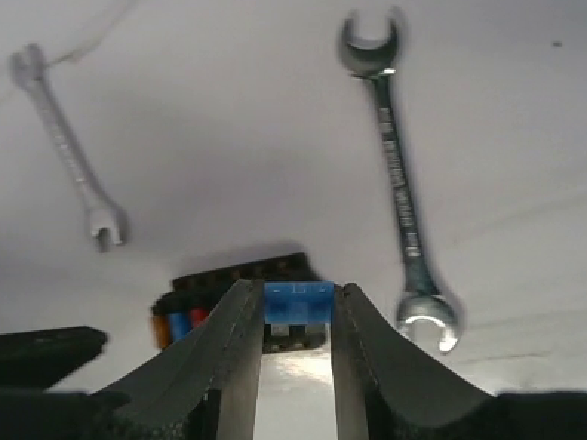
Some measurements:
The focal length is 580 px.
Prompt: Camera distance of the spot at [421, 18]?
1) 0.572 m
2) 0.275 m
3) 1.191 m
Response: 2) 0.275 m

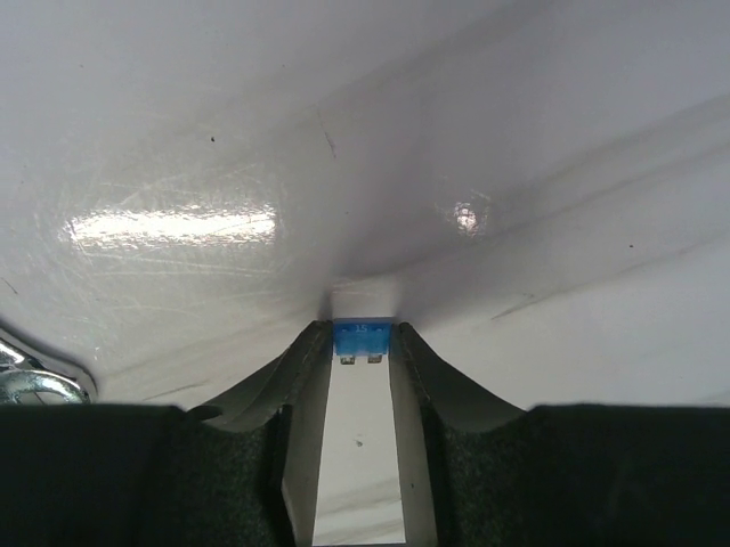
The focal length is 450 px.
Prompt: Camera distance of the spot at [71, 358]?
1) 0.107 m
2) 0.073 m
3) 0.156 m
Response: 3) 0.156 m

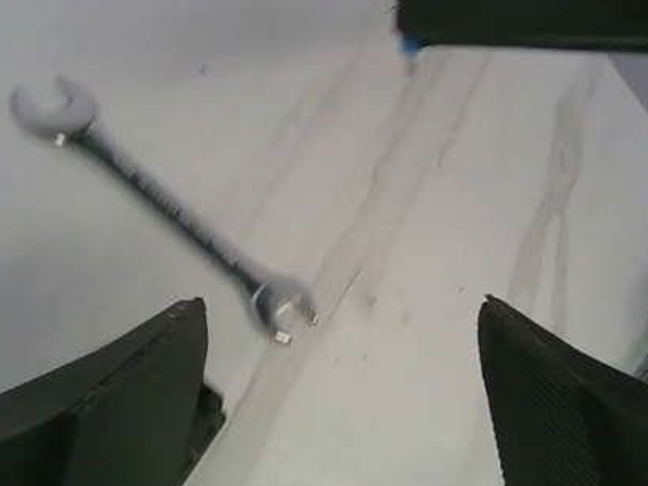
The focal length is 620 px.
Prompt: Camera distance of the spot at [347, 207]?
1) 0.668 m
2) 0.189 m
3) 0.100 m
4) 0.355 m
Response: 4) 0.355 m

